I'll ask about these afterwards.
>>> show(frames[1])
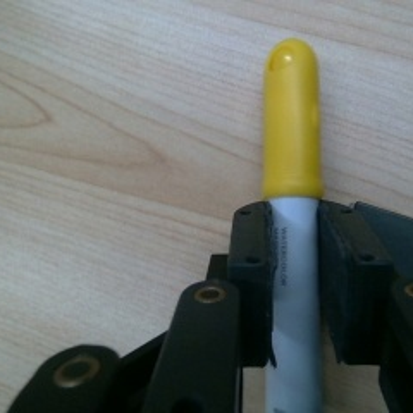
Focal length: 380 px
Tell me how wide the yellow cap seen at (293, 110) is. 13 millimeters
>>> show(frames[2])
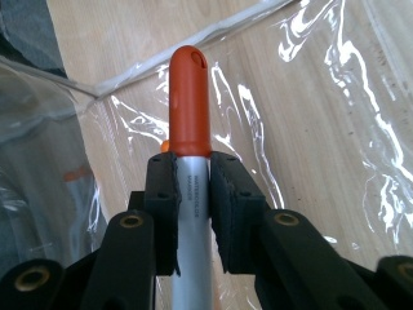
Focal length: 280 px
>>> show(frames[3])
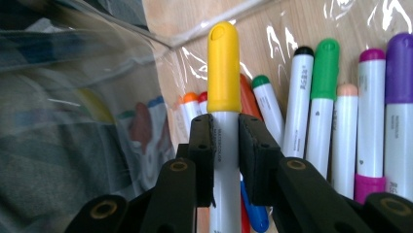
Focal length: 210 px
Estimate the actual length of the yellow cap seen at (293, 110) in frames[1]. 40 millimeters
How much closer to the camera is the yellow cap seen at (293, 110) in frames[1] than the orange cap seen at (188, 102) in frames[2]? 33 millimeters
